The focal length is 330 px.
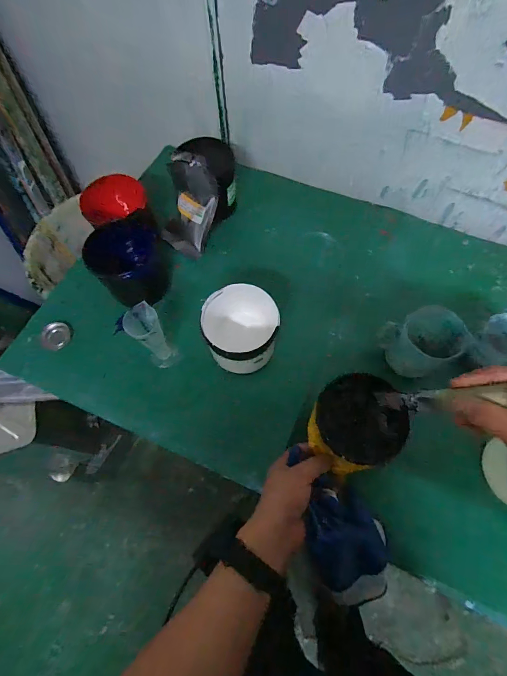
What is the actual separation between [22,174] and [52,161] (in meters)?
0.13

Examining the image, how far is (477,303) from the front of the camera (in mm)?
654

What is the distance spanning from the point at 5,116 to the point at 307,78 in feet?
3.10

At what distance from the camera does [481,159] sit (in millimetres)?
612

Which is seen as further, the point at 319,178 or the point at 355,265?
the point at 319,178

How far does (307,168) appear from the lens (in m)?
0.85

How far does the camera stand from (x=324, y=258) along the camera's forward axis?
714 mm

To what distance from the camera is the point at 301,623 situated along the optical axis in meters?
0.38

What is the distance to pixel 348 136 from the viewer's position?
2.401 feet

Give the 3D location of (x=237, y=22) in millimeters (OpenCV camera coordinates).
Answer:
(-30, -597, 625)

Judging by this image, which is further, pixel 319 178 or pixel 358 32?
pixel 319 178

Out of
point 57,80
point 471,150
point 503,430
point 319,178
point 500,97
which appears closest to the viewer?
point 503,430

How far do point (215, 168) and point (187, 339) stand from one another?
13.09 inches

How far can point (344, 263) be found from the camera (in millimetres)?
705

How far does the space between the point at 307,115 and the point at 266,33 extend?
0.551 ft

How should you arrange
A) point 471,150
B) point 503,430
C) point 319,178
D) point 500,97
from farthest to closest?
point 319,178
point 471,150
point 500,97
point 503,430

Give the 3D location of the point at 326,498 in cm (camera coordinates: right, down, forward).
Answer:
(9.6, 21.2, 43.6)

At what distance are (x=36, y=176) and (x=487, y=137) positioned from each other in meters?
1.33

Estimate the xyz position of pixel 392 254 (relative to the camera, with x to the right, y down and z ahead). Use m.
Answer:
(0.296, -0.178, 0.702)

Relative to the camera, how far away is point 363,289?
67.1 centimetres

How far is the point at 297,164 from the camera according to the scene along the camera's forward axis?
2.790 feet

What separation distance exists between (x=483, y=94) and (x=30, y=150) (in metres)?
1.29
